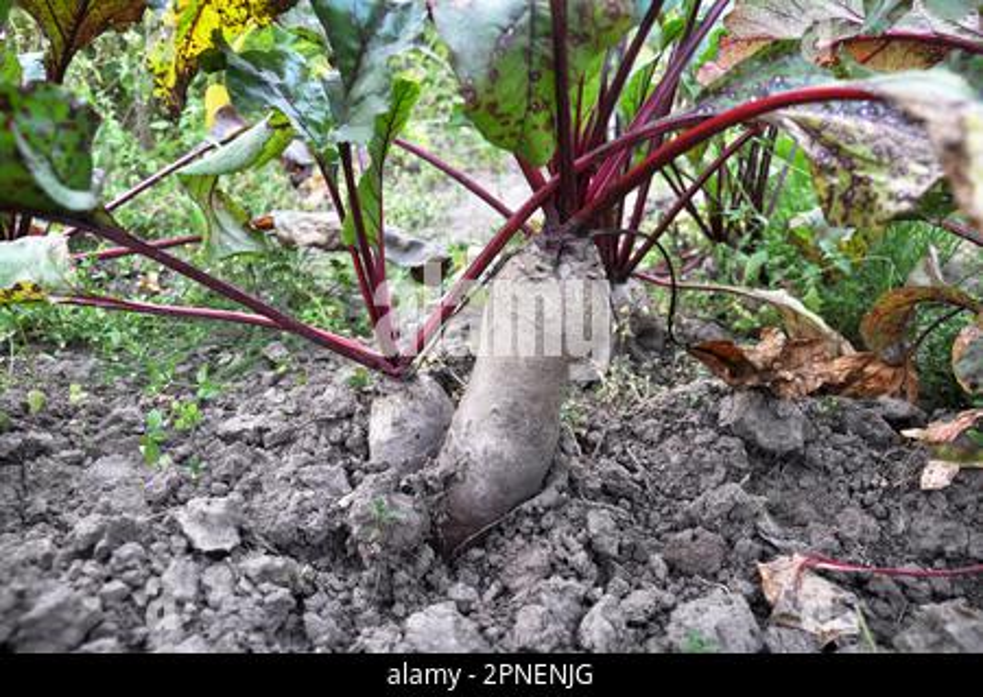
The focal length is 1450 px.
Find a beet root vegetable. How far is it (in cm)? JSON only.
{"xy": [520, 383], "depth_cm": 81.4}
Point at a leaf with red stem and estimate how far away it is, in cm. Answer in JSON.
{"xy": [217, 202], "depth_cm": 91.5}
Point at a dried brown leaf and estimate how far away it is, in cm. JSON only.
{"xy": [809, 599], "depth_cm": 75.7}
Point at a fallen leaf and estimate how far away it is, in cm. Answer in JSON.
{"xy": [804, 368], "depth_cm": 88.0}
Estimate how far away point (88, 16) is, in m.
0.910
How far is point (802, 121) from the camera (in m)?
0.701
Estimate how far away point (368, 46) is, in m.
0.810
